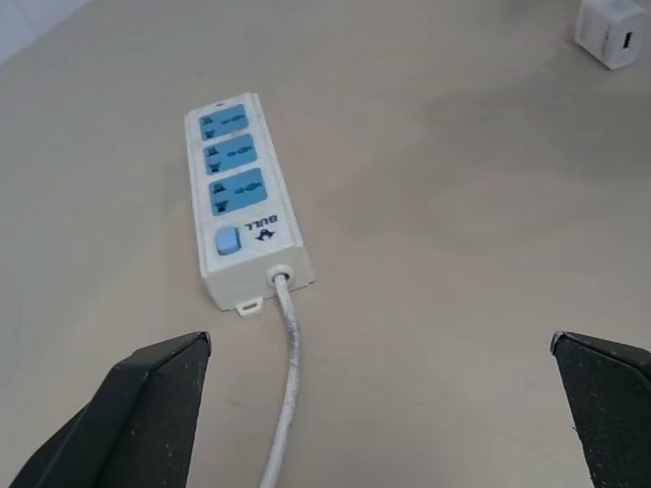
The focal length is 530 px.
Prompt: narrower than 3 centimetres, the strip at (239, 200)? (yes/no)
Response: no

